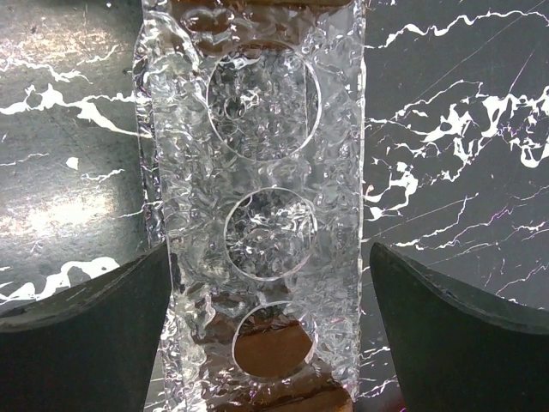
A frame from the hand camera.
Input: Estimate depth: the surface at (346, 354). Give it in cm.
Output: 14.5
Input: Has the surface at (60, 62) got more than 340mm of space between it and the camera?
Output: No.
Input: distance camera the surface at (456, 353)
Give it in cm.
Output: 8.0
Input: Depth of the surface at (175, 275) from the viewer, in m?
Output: 0.118
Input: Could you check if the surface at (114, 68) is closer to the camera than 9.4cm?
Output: No.
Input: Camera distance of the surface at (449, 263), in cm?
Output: 24.8
